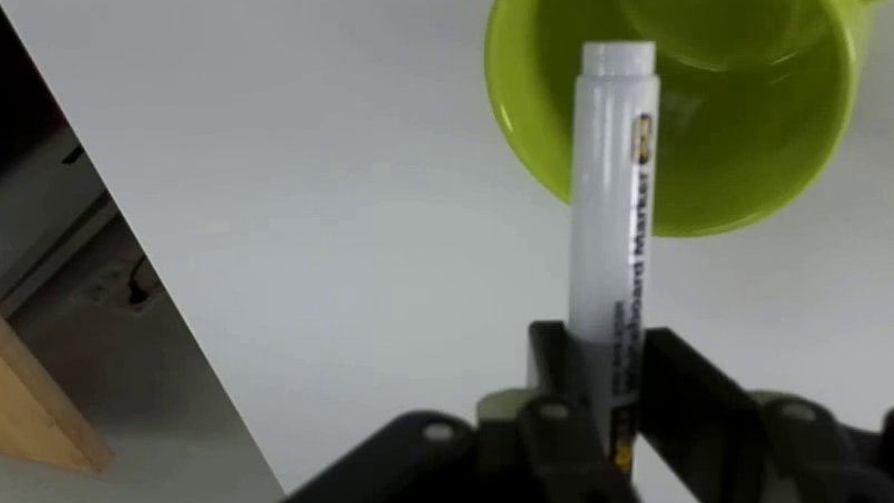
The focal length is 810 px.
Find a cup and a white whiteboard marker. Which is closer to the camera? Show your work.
Cup: pixel (738, 135), depth: about 23.0 cm
White whiteboard marker: pixel (612, 211), depth: about 15.1 cm
Comparison: 15.1 < 23.0
Closer to the camera: white whiteboard marker
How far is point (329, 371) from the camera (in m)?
0.509
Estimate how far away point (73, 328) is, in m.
1.389
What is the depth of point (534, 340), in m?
0.165
